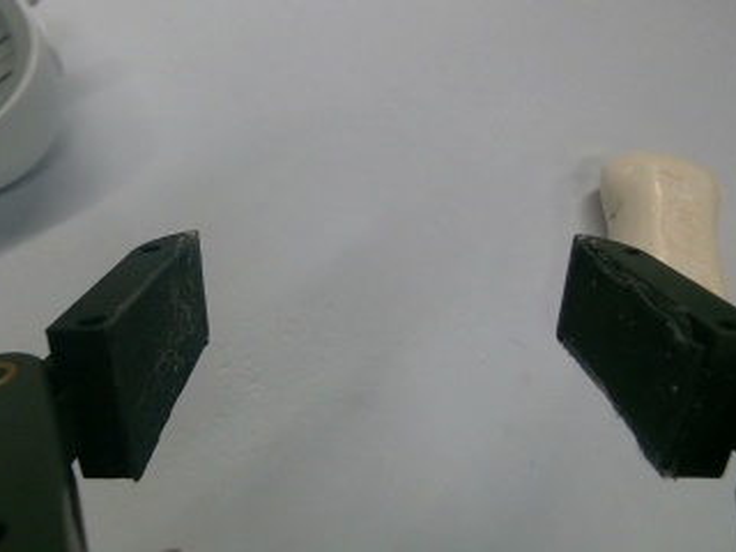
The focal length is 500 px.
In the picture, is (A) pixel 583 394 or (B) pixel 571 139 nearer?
(A) pixel 583 394

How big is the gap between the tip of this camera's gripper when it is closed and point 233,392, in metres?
0.10

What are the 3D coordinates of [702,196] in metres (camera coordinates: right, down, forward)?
(0.135, -0.032, 0.205)

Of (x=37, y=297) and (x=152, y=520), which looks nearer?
(x=152, y=520)

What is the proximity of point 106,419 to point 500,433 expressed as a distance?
0.483 ft

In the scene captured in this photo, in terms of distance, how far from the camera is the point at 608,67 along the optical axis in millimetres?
282

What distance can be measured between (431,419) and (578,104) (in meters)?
0.19

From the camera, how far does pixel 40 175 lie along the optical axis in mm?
207

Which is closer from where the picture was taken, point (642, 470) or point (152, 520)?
point (152, 520)

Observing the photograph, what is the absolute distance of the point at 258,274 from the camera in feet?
0.65

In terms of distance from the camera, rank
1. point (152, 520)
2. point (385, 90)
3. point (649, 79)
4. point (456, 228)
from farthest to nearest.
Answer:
1. point (649, 79)
2. point (385, 90)
3. point (456, 228)
4. point (152, 520)

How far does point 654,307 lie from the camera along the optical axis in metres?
0.08

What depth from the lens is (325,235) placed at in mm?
212

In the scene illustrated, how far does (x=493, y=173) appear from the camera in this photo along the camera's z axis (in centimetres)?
23.9

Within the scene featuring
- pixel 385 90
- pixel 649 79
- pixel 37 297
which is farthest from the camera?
pixel 649 79

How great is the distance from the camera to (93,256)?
19.4cm

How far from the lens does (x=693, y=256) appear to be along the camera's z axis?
7.58 inches

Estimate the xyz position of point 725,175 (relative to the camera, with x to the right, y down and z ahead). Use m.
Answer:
(0.182, -0.051, 0.259)

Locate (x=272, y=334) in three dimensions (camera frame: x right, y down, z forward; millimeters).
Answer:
(-36, 22, 189)

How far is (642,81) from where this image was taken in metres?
0.28

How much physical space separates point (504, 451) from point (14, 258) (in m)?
0.20

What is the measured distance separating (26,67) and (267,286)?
11.3cm

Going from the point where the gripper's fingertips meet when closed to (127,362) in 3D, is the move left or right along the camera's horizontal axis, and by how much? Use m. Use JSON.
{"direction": "left", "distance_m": 0.037}

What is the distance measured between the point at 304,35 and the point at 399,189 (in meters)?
0.11

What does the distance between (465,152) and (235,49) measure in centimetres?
12.8

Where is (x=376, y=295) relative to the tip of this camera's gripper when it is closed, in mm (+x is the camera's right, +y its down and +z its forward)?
(2, 12, 95)

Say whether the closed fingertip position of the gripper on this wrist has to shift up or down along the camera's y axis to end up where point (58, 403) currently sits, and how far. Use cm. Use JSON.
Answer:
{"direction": "down", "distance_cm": 2.2}
